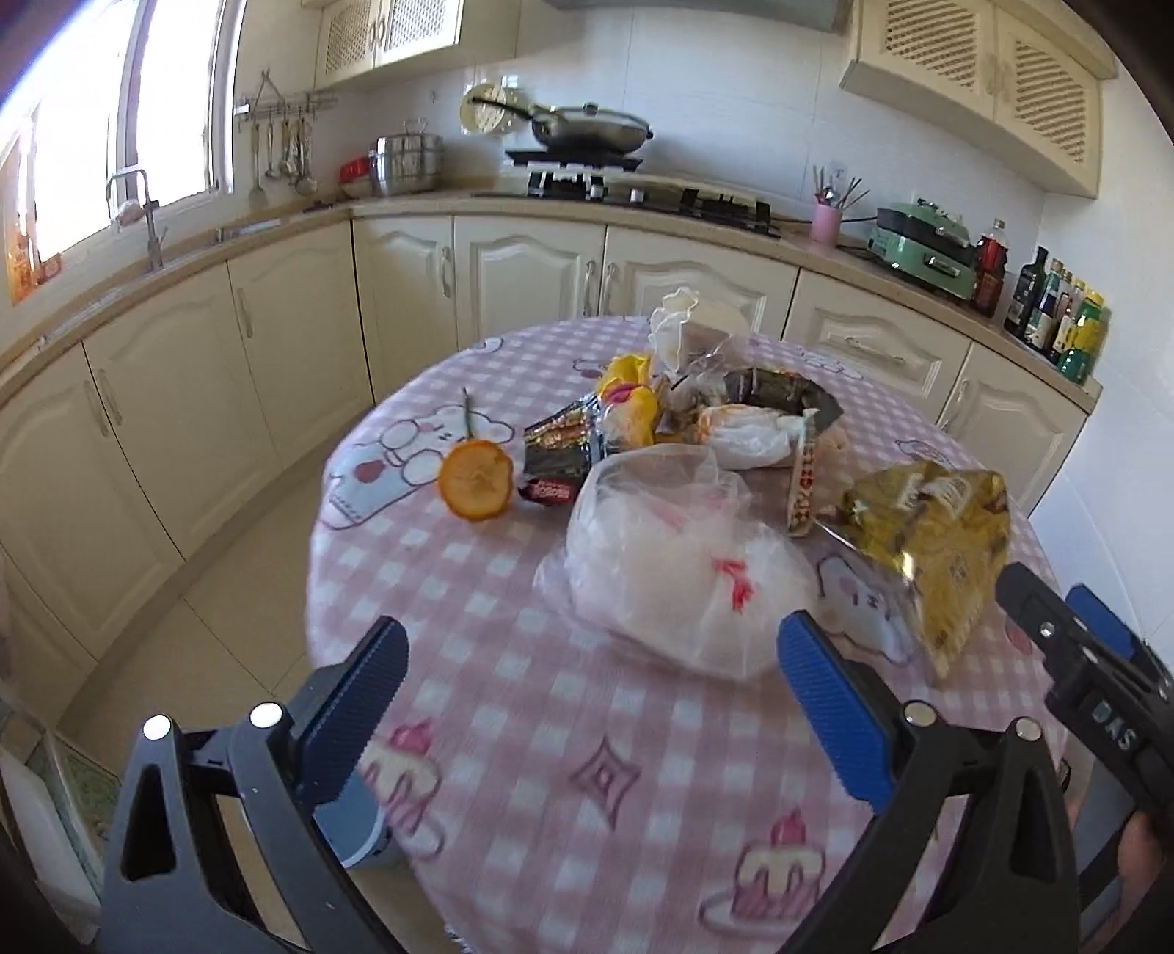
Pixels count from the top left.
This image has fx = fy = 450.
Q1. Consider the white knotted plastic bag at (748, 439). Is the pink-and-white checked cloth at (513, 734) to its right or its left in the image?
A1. Left.

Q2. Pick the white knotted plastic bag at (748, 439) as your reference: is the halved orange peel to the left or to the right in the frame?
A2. Left.

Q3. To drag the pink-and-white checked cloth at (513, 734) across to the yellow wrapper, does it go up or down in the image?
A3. Up.

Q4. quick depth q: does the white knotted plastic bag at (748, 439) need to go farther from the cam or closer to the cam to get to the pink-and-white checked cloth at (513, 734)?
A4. Closer.

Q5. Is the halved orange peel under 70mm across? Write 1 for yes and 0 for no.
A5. 1

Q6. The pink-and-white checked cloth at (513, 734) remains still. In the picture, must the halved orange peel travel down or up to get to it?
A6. Down.

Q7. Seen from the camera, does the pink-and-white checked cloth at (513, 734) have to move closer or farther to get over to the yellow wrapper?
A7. Farther.

